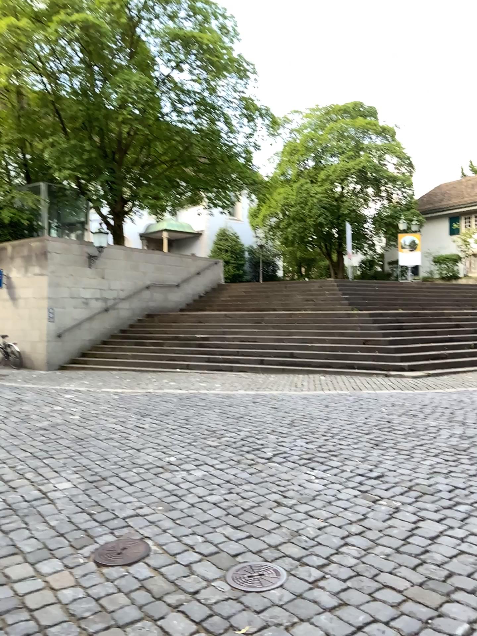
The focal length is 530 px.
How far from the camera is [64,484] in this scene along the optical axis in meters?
4.01

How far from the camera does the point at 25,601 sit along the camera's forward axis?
8.07 ft

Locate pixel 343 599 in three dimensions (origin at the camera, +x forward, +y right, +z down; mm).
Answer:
(2400, 468, 1279)

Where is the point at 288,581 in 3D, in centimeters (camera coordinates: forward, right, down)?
(256, 24, 128)

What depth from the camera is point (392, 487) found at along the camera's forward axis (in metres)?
3.81

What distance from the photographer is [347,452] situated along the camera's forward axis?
4.72 m

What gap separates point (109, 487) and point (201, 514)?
901 mm

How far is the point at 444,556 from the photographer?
2.75 m

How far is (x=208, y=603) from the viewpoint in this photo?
239 cm

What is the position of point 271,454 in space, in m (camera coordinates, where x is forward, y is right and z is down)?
(4.74, 0.28, 1.24)

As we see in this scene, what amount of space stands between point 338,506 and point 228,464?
4.08 ft

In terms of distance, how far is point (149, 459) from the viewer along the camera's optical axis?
462cm

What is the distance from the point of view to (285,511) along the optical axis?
342cm

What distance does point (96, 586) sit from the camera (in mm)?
2568
